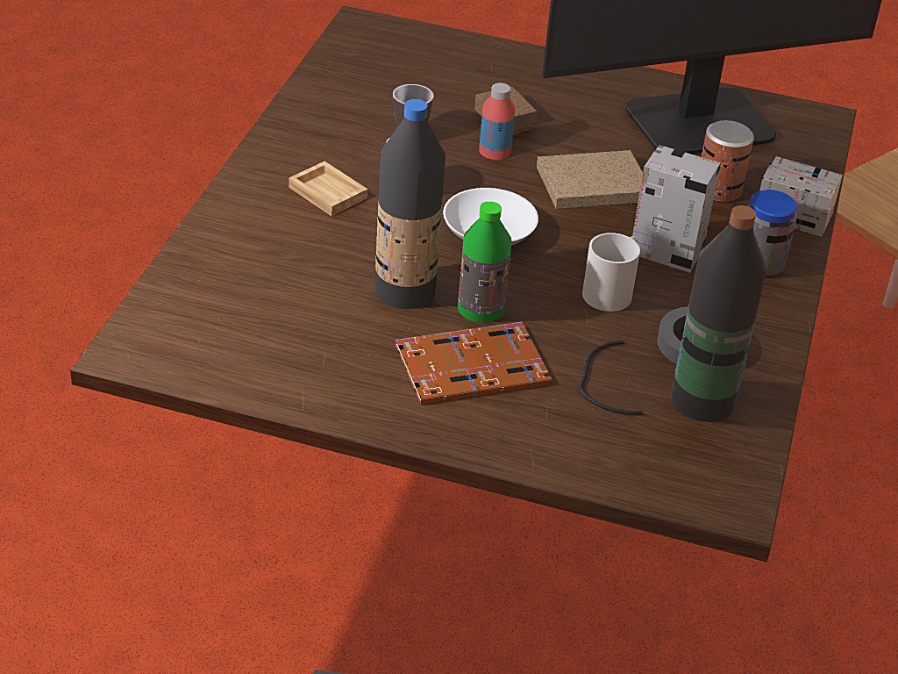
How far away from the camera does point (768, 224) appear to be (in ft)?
7.823

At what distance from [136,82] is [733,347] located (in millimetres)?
2644

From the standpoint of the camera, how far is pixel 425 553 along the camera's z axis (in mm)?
3118

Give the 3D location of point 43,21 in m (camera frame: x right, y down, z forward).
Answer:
(-1.134, -0.881, 4.574)

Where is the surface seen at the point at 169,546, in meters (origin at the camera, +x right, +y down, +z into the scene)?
(-0.527, 0.395, 3.089)

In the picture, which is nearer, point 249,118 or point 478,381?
point 478,381

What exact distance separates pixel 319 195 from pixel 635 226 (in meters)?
0.483

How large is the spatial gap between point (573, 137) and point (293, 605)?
1000 millimetres

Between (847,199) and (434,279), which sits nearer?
(434,279)

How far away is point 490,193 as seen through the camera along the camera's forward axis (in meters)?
2.523

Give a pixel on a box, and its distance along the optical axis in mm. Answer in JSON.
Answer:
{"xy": [591, 178], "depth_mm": 2582}

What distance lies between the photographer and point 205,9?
15.379ft

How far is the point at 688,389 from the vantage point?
2166 mm

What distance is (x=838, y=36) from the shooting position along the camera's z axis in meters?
2.746

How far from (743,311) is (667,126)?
73.9cm

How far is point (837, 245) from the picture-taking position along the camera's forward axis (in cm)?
398.7

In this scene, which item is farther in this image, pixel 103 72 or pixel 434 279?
pixel 103 72

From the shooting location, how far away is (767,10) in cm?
266.1
